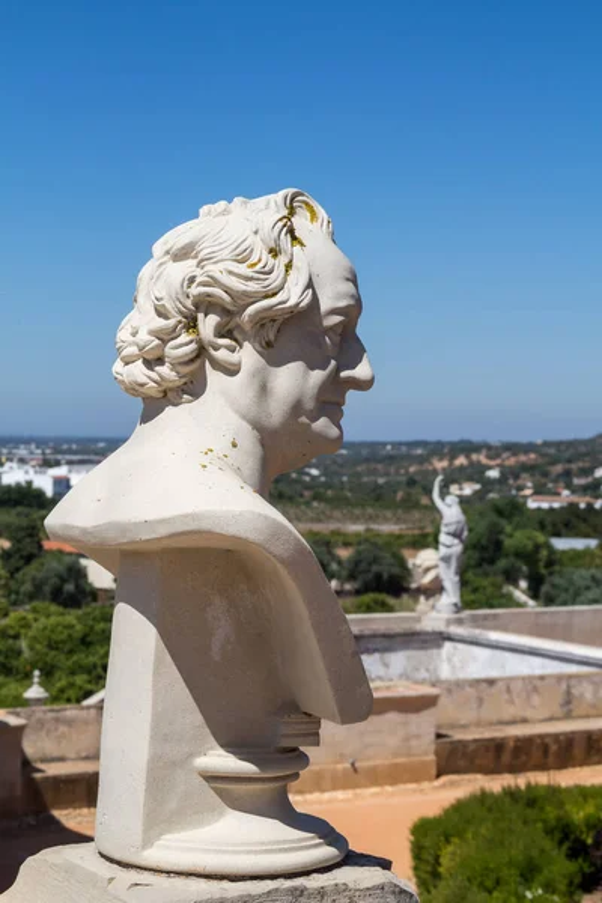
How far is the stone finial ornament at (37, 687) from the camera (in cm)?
1185.2
